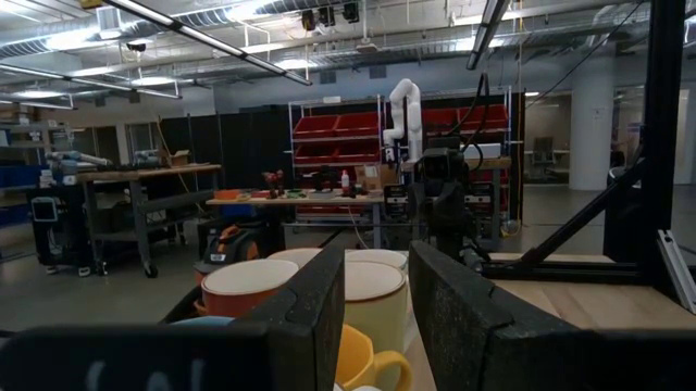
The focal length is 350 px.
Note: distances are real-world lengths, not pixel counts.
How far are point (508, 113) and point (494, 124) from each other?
30.4cm

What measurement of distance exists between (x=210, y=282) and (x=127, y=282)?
378.2 cm

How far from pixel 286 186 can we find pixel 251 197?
61.9 centimetres

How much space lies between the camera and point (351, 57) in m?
5.243

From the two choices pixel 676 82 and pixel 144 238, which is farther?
pixel 144 238

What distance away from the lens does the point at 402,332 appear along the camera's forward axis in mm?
308

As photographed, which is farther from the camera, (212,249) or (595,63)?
(595,63)

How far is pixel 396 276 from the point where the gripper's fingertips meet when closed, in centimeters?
21.6

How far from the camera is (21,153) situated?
14.416 ft

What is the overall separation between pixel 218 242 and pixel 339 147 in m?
2.018

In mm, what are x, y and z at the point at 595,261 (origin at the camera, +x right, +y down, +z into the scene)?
(550, 140, 784)

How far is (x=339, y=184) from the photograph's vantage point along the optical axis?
3.701 meters

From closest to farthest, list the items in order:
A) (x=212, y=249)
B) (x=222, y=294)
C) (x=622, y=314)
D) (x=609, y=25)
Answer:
1. (x=222, y=294)
2. (x=622, y=314)
3. (x=212, y=249)
4. (x=609, y=25)

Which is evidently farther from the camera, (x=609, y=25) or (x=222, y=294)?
(x=609, y=25)

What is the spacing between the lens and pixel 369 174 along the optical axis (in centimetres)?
342.1

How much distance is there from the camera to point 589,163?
16.213 ft

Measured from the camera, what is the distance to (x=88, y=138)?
529.7 centimetres

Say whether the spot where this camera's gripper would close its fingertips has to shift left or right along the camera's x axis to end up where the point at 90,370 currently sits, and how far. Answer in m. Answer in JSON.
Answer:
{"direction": "left", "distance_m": 0.036}

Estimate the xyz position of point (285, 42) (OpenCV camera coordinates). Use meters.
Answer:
(-0.863, -2.068, 4.639)

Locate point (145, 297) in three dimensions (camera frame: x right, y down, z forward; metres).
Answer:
(-1.811, 0.865, 3.077)

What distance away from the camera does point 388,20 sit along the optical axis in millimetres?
4342

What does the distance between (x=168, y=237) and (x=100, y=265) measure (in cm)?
78.6

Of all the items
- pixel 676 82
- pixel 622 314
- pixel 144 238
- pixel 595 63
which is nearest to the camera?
pixel 622 314

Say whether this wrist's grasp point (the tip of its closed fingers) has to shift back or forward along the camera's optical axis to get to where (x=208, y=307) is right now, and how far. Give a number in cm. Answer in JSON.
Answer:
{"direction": "forward", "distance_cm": 20.8}

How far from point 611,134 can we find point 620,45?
49.79 inches

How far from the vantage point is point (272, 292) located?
11.89 inches

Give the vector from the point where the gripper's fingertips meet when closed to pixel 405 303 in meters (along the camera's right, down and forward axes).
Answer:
(0.037, 0.072, 0.197)
